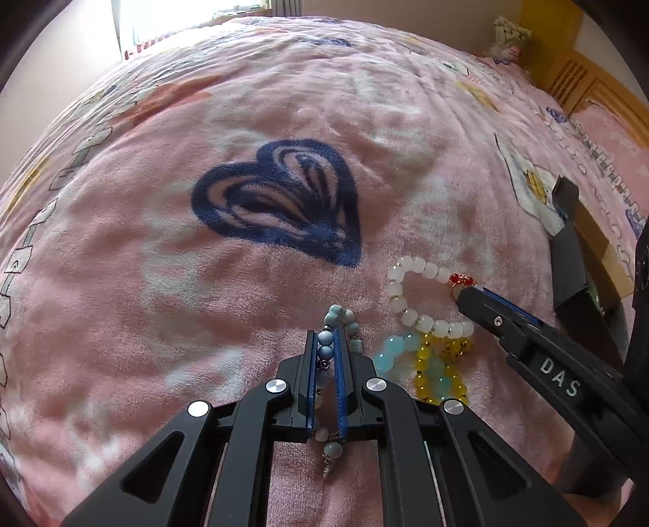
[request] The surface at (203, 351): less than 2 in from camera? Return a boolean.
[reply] False
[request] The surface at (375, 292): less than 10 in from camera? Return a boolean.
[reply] True
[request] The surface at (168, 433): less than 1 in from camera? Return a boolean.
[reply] False
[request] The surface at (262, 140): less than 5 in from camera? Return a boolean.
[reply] False
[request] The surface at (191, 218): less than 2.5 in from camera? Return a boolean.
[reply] False
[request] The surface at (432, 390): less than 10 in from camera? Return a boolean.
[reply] True
